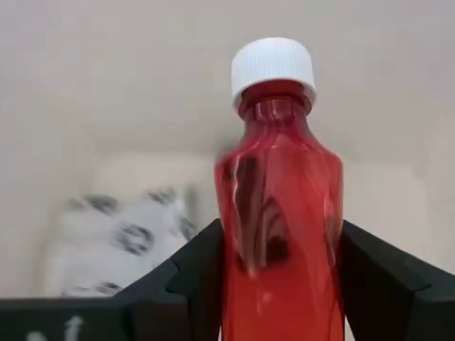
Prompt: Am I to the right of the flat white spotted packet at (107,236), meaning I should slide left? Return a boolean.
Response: True

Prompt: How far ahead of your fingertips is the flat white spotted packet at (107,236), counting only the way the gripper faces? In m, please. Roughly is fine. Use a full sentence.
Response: The fingertips would draw level with the flat white spotted packet at (107,236) after a forward move of 0.14 meters.

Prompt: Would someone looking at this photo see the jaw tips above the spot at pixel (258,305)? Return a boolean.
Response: True.

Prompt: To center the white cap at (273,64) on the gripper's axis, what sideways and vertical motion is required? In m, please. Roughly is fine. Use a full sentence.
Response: To center the white cap at (273,64) on the tool axis, the gripper moves 0.00 meters left and 0.05 meters up.

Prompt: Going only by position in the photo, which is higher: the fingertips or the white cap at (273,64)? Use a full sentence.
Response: In the photo, the white cap at (273,64) appears higher than the fingertips.

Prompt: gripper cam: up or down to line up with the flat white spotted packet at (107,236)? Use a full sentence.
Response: In the camera picture, the vertical way to aim at the flat white spotted packet at (107,236) is down.

